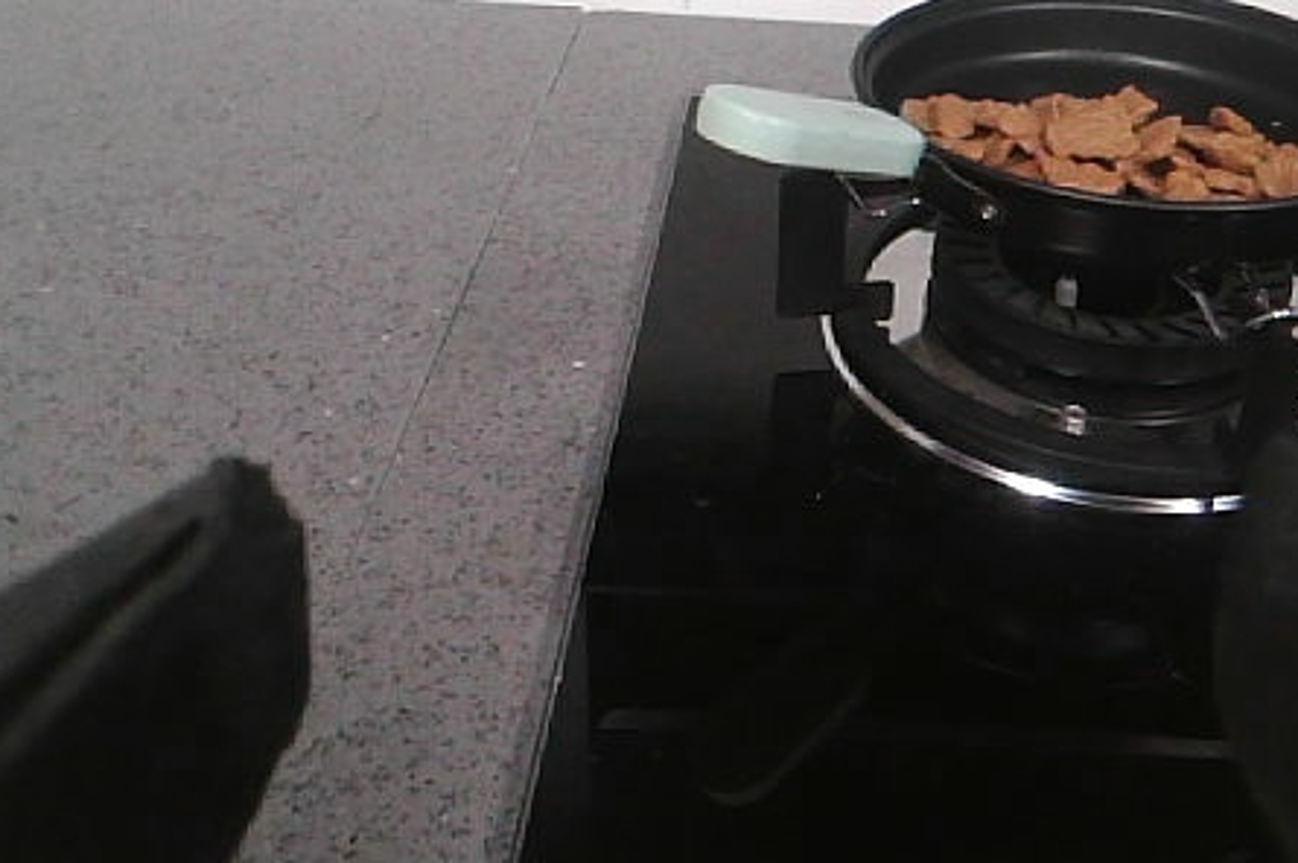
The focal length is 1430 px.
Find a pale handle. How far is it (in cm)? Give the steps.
Pixel: (791, 129)
Edge pixels: (697, 115), (922, 149)
Size in the image = sqrt((922 - 697)**2 + (149 - 115)**2) = 228 px
Physical size ~ 5.7 cm
Depth = focal length * physical size / size in the image = 1430 * 5.7 / 228 = 35.8 cm
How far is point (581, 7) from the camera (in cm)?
69.6
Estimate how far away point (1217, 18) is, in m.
0.48
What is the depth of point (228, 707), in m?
0.09
